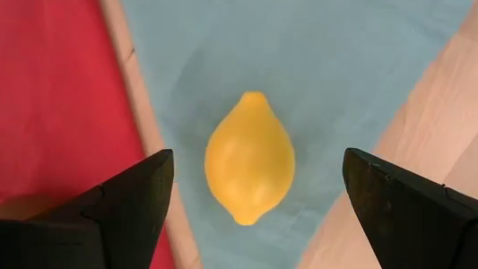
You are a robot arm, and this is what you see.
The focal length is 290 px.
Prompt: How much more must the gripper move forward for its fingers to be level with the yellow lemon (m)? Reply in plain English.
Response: Around 0.017 metres forward.

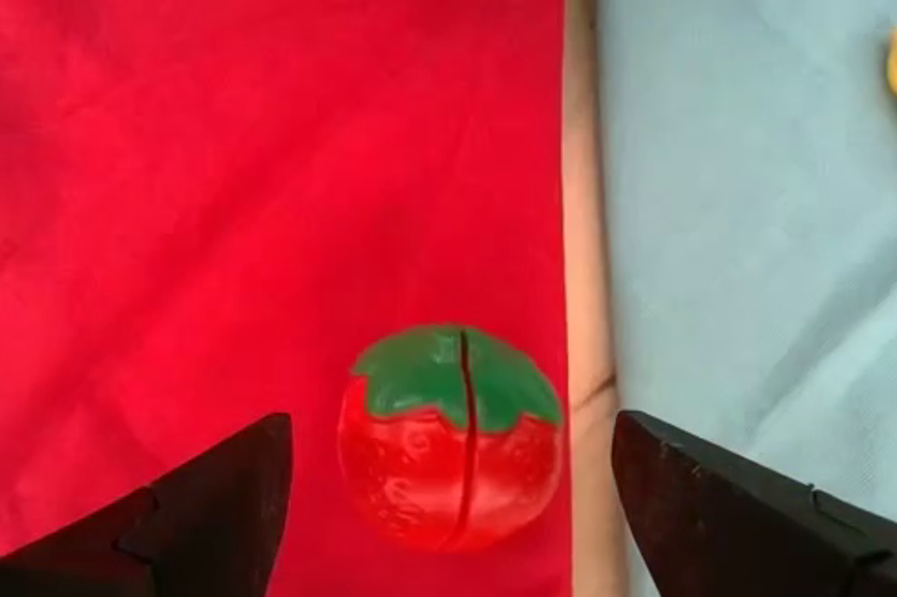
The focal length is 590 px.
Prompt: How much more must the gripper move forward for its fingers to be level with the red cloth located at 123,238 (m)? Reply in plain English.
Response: Around 0.044 metres forward.

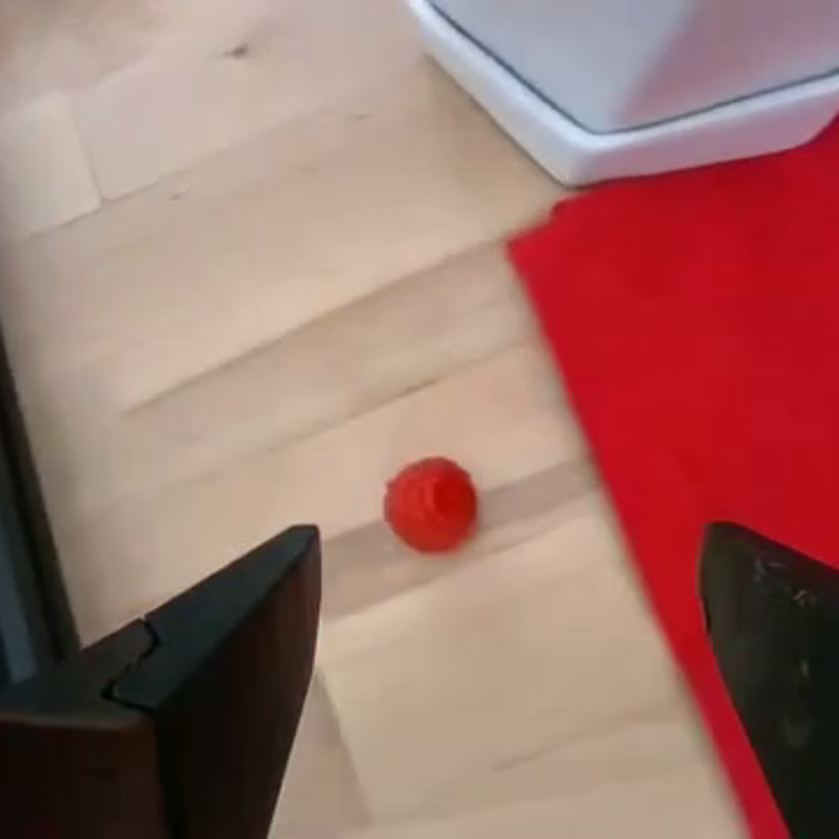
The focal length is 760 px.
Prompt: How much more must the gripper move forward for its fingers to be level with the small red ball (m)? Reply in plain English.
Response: Around 0.058 metres forward.

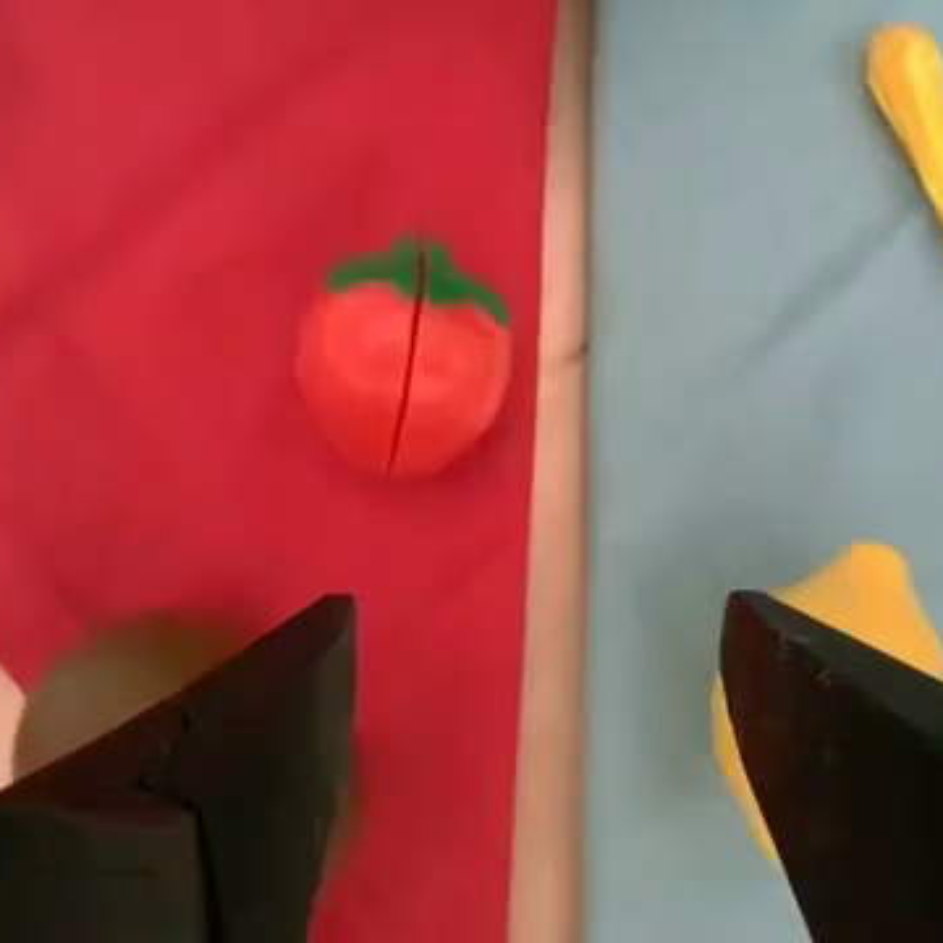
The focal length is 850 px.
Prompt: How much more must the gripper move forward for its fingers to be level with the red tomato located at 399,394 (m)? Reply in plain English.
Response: Around 0.059 metres forward.

